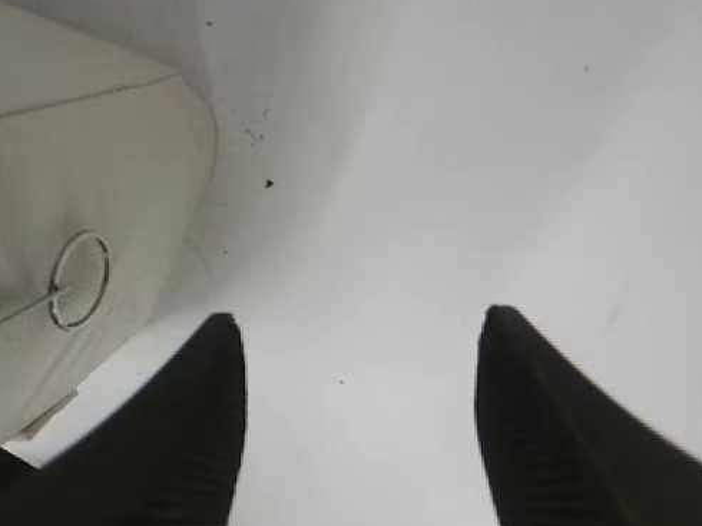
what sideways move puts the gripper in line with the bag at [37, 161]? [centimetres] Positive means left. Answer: 8.8
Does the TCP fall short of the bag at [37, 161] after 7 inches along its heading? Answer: No.
